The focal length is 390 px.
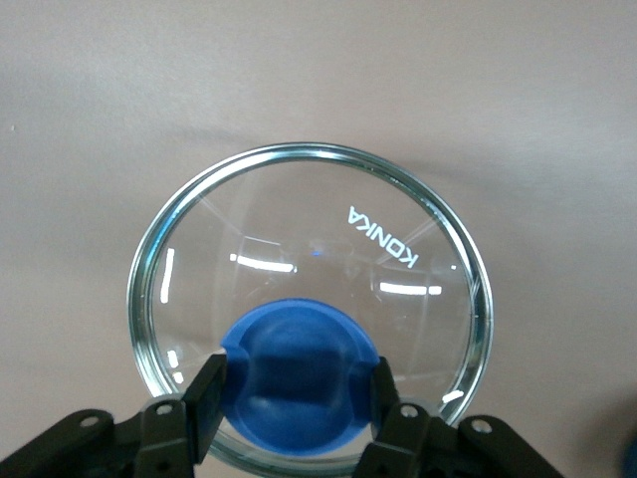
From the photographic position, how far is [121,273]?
319 millimetres

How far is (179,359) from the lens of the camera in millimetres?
289

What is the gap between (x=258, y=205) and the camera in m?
0.282

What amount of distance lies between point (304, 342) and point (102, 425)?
0.069 m

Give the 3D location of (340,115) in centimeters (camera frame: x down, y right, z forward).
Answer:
(-9.4, 1.4, 28.3)

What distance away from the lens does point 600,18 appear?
0.264 meters

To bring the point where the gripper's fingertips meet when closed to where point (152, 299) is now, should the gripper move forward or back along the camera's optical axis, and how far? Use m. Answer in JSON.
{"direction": "forward", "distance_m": 0.028}

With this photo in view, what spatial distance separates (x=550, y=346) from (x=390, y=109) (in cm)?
24.4

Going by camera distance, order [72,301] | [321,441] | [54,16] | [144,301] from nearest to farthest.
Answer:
[321,441]
[144,301]
[54,16]
[72,301]

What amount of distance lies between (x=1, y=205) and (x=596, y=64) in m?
0.462

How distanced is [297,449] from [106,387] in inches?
11.19

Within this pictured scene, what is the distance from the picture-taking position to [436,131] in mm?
286

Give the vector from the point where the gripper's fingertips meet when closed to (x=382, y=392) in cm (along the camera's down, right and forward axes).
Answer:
(-1.2, 3.1, -3.6)

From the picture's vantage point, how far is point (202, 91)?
0.918 ft

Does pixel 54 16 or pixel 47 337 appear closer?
pixel 54 16

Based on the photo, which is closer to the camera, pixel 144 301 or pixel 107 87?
pixel 144 301

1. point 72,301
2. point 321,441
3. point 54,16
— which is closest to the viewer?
point 321,441

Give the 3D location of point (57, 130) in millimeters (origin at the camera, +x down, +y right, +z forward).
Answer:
(-85, -200, 289)

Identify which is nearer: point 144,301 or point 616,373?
point 144,301

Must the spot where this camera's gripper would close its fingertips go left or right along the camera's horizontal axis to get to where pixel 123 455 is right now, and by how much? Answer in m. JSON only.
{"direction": "left", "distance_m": 0.043}

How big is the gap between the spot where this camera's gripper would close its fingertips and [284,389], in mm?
21

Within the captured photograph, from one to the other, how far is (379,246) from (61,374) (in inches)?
12.14

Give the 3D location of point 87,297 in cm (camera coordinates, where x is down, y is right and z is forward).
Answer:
(4.6, -19.9, 32.5)

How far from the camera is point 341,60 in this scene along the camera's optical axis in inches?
10.76

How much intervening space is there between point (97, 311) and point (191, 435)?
0.265 meters

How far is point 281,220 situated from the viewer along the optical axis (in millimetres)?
286

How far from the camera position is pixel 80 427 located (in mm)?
102
